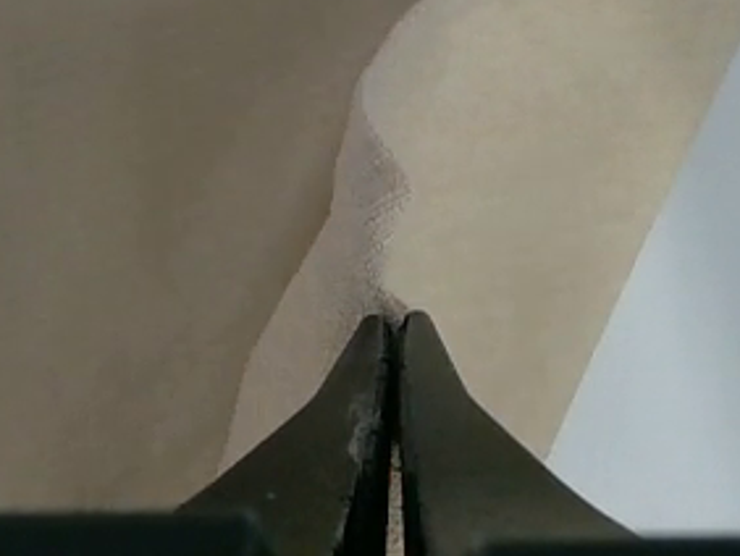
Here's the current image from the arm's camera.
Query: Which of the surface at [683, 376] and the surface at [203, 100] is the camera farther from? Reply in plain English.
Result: The surface at [683, 376] is more distant.
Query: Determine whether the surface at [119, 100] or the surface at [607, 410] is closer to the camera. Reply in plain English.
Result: The surface at [119, 100].
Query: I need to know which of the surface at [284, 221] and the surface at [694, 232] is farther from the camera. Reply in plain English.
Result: It would be the surface at [694, 232].
